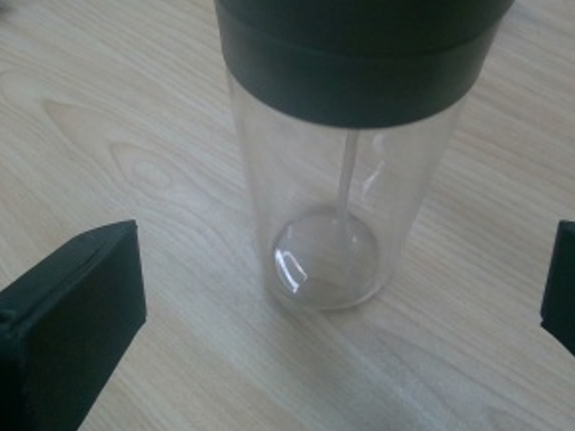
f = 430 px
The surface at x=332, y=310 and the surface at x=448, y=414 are 2.3 inches apart.
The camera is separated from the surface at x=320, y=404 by 6.5 inches.
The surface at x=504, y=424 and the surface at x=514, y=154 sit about 5.1 inches from each other.
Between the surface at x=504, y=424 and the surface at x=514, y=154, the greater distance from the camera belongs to the surface at x=514, y=154.
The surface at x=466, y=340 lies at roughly 6.9 inches from the camera.
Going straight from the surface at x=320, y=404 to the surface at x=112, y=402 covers 3.1 inches.
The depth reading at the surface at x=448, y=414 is 6.3 inches.
